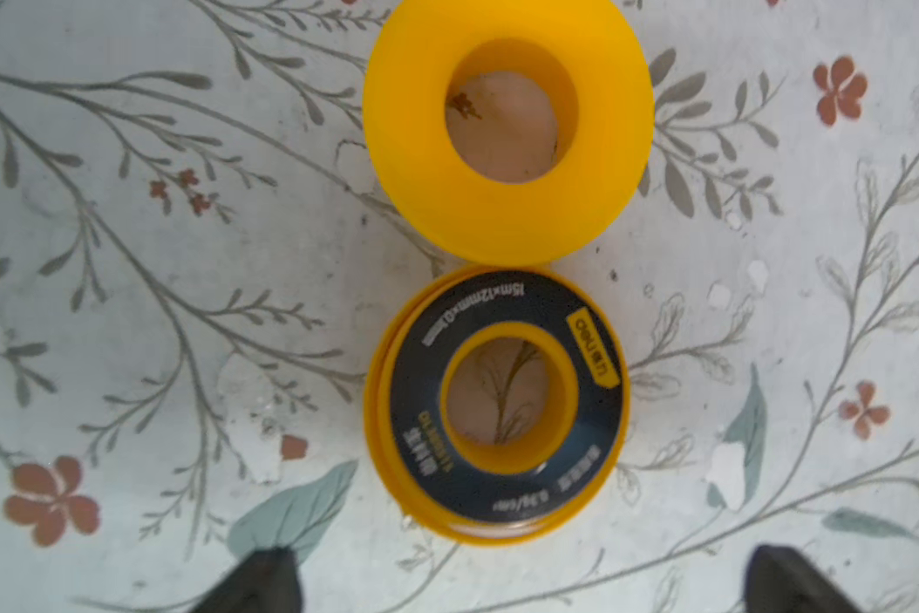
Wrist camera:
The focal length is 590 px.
If you faced the camera, which of your ears, left or right, would be nearer to the plain yellow spool located at column 602, row 111?
Answer:
left
Zoomed in at the top of this image and scrolling down, which of the plain yellow spool located at column 602, row 111 or the black-faced yellow spool located at column 591, row 401 comes into view first?
Answer:
the plain yellow spool
